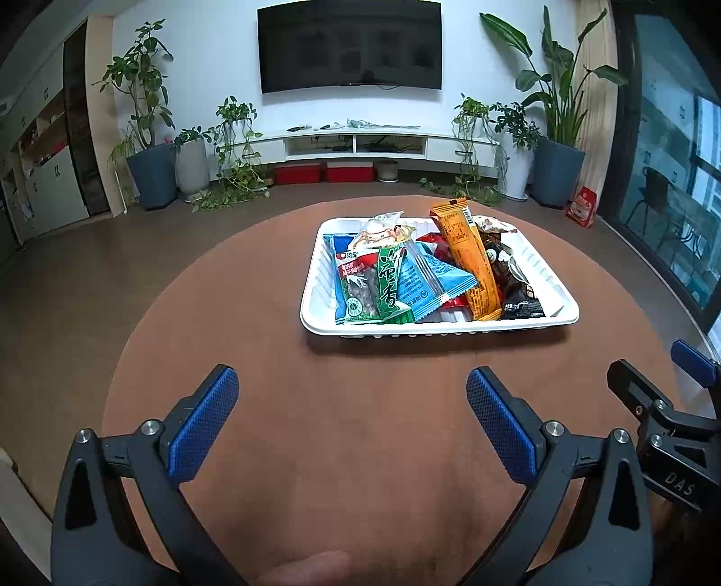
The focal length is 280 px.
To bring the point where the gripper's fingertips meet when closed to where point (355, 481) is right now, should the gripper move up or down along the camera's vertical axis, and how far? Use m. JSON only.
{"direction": "down", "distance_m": 0.116}

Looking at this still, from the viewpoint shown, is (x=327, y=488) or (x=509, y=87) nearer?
(x=327, y=488)

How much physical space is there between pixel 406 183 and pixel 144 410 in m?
2.261

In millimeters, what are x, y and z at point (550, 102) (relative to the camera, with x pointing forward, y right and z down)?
(1477, 1581, -1529)

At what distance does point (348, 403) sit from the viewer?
0.777 feet

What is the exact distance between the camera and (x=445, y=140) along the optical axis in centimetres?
186.5

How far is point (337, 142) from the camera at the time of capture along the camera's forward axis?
206.4cm

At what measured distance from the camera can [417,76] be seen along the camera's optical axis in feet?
5.367

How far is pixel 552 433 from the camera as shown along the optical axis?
62 mm

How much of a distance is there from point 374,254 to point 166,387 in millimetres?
283

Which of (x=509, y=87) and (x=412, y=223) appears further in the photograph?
(x=509, y=87)

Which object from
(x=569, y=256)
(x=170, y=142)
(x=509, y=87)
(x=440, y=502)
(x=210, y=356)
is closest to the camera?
(x=440, y=502)

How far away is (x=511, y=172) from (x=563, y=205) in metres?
0.642

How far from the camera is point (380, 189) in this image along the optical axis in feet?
6.672

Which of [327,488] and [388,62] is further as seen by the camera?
[388,62]

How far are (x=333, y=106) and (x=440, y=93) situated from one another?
34.25 inches

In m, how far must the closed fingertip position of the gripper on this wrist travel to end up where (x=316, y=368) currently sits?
0.148

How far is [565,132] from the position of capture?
5.209 feet

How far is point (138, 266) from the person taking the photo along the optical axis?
1.368 metres

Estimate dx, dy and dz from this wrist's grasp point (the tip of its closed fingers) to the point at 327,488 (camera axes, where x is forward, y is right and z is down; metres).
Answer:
(0.044, -0.024, 0.120)

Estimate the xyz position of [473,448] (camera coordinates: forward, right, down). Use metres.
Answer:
(0.196, 0.099, 0.137)

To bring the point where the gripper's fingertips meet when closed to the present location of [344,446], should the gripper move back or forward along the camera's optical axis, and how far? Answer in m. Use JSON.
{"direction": "forward", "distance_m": 0.074}

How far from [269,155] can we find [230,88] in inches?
30.86

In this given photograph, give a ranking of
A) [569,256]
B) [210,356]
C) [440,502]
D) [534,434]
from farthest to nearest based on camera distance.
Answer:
[569,256]
[210,356]
[440,502]
[534,434]

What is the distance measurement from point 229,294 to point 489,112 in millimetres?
2372

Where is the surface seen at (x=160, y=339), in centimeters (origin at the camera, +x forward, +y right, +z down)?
(28.7, -25.3, 6.5)

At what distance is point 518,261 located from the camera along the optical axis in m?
0.347
